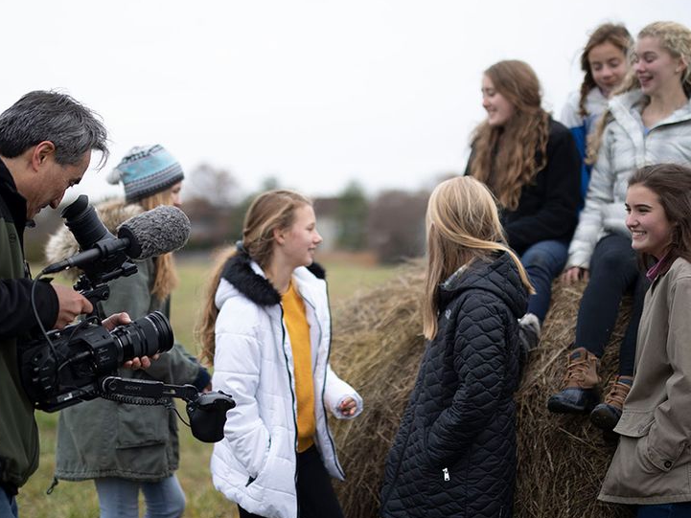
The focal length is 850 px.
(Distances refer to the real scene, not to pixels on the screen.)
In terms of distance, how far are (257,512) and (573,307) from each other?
6.74 feet

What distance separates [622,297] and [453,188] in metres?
1.11

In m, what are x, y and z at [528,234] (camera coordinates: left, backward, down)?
(-1.10, -5.11, -0.15)

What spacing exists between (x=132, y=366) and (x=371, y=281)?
4811 millimetres

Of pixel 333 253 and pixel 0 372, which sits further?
pixel 333 253

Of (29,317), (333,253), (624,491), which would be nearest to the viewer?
(29,317)

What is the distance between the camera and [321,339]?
440 centimetres

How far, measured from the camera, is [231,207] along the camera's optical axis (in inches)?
1921

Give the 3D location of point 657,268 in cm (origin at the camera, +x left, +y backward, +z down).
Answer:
(-139, -381, 4)

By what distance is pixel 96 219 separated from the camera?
3138 millimetres

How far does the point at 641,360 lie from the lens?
12.1ft

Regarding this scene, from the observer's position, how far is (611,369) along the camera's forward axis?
430 cm

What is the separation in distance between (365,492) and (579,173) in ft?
7.58

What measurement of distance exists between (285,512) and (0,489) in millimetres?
1482

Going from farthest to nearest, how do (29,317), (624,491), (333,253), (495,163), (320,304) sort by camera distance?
(333,253)
(495,163)
(320,304)
(624,491)
(29,317)

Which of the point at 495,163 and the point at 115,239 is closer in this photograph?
the point at 115,239

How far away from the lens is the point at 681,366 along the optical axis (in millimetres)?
3467

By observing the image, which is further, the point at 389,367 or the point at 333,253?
the point at 333,253

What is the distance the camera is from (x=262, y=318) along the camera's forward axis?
4.15 meters

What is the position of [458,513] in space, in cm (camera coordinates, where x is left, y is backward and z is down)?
(-50, -373, 112)

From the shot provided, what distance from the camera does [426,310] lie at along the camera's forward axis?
4060 mm

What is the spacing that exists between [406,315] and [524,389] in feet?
4.60

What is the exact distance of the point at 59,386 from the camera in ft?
9.24
